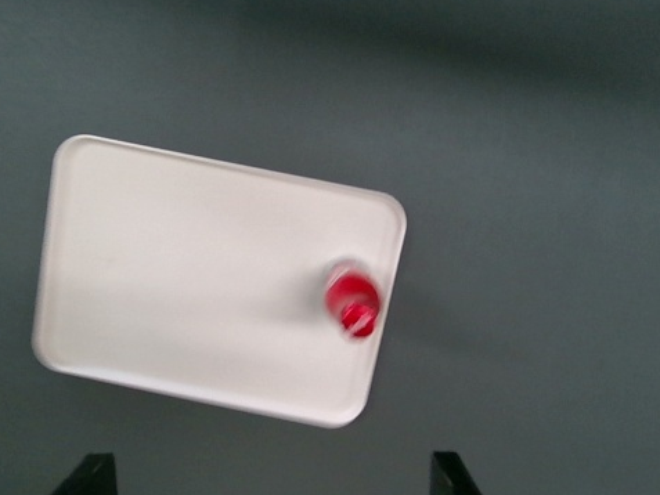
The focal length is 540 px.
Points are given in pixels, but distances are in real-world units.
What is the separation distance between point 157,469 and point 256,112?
1.419ft

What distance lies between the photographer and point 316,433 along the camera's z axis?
24.31 inches

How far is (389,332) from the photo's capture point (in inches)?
23.91

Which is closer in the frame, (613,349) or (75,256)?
(75,256)

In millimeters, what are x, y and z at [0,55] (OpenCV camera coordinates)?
(-350, -204, 556)

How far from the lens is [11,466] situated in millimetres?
608

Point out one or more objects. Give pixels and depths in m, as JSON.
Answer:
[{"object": "tray", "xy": [172, 279], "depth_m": 0.589}]

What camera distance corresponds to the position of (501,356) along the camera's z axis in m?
0.62

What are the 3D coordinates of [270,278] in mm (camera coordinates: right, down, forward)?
(-67, 35, 593)

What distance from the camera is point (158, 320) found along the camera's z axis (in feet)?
1.95

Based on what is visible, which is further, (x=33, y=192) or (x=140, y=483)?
(x=140, y=483)

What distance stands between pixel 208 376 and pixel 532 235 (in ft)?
1.30

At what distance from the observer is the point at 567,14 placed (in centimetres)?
57.6

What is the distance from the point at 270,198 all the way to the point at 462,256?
0.728ft

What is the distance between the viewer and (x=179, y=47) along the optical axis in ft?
1.85

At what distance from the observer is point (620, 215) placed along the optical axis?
1.978 ft

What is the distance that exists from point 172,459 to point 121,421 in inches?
3.02
